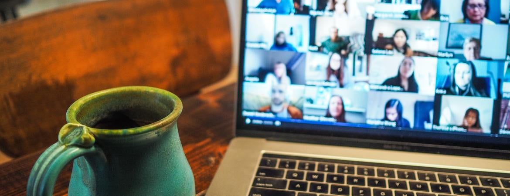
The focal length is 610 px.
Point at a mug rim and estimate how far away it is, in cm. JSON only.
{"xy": [129, 130], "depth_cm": 43.4}
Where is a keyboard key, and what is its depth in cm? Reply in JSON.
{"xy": [270, 183], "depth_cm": 55.5}
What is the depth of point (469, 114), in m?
0.59
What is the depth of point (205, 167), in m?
0.62
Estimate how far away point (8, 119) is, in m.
0.74
